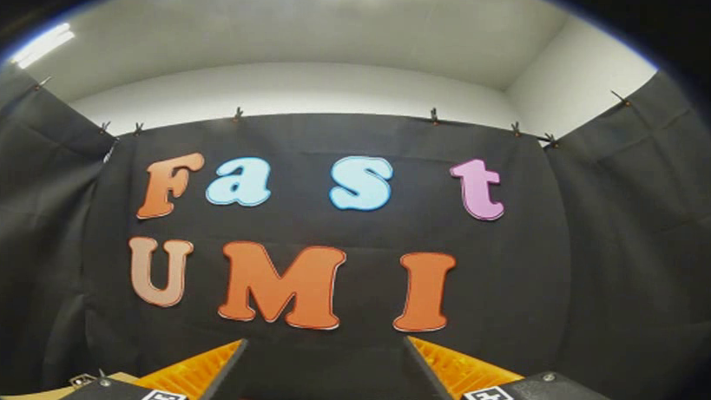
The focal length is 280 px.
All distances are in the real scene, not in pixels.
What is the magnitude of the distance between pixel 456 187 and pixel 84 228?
4.260 feet

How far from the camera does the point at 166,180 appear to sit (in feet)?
2.586

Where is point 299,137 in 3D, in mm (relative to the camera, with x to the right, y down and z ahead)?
(-160, -218, 823)

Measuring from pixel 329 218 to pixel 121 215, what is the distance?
75.8 centimetres

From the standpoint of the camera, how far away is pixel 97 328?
0.606m

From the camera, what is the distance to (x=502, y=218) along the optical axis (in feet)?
2.535

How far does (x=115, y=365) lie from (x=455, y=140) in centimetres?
150.9

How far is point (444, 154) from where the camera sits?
831 mm

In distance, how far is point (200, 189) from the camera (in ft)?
2.540

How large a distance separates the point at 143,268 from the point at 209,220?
0.303 metres

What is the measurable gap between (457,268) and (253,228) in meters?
0.562

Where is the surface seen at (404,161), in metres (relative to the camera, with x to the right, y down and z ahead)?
(0.141, -0.128, 0.801)

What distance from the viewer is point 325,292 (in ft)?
2.190

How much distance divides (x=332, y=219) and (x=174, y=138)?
0.672 metres

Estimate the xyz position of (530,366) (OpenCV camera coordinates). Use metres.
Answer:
(0.588, 0.563, 0.624)

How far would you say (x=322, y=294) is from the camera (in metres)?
0.666

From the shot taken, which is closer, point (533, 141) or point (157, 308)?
point (157, 308)

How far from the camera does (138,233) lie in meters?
0.730

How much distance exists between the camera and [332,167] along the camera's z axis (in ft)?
2.587
